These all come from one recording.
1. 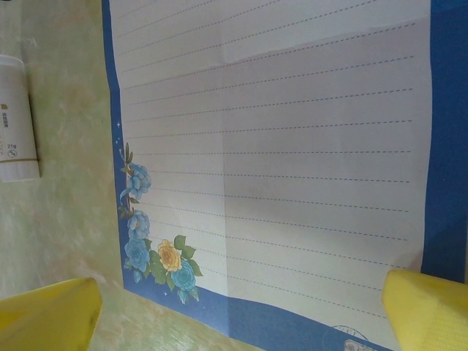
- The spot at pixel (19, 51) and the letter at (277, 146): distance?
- Approx. 251 millimetres
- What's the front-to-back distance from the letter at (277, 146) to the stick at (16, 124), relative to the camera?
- Approx. 108 millimetres
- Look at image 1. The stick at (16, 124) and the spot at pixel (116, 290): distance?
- Approx. 151 millimetres
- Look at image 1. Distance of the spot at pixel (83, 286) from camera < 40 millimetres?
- No
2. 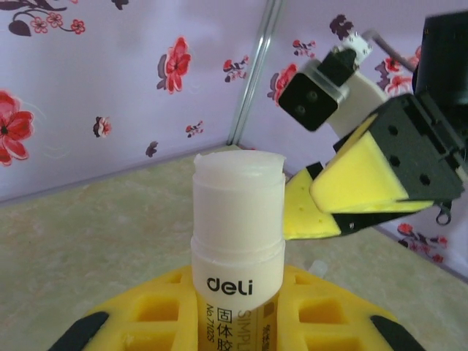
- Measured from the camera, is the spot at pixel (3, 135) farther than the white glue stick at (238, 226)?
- Yes
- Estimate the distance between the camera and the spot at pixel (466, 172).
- Approx. 162 millimetres
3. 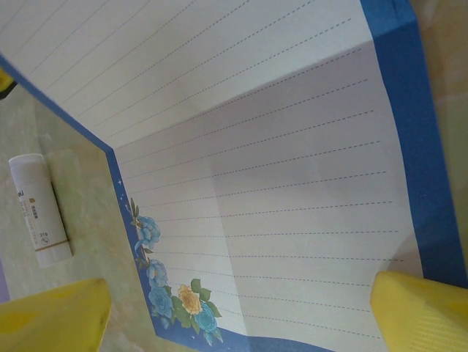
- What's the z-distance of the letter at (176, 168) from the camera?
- Approx. 146 millimetres
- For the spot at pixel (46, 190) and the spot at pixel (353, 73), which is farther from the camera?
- The spot at pixel (46, 190)
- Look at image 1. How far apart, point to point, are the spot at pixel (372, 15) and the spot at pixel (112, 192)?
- Approx. 163 millimetres
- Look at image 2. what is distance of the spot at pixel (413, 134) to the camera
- Approx. 145 millimetres
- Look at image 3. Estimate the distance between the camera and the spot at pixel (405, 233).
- Approx. 85 millimetres
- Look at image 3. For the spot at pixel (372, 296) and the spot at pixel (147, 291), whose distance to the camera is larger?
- The spot at pixel (147, 291)
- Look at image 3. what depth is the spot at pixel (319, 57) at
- Approx. 92 millimetres
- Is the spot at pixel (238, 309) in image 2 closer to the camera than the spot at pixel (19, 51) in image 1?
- Yes
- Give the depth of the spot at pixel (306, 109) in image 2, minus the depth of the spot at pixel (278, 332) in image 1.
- 104 millimetres
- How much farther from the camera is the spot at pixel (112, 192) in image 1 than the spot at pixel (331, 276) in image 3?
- 77 millimetres
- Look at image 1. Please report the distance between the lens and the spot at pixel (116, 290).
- Approx. 188 millimetres
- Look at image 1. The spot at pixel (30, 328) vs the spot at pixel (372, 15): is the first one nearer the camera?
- Yes
